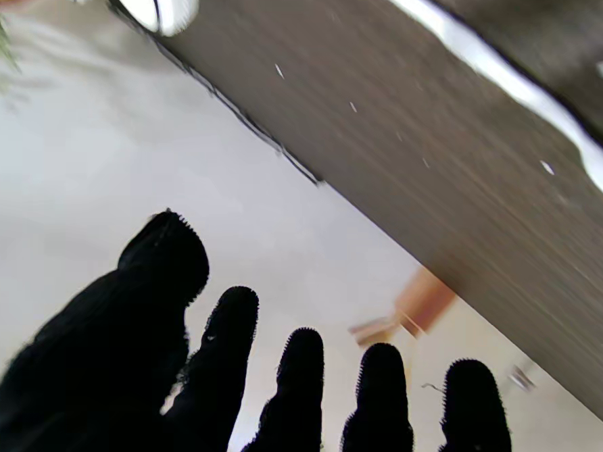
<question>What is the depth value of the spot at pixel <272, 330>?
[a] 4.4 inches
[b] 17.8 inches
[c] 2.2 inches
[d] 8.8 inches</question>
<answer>[b]</answer>
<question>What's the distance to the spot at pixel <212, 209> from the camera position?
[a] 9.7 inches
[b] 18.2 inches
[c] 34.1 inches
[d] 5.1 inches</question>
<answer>[b]</answer>
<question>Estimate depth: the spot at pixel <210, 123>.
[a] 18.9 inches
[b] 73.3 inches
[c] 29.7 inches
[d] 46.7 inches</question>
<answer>[a]</answer>
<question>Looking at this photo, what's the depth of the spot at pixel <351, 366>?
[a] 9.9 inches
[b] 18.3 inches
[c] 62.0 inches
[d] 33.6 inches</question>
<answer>[b]</answer>
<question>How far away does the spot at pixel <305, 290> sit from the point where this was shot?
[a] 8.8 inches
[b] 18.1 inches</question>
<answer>[b]</answer>
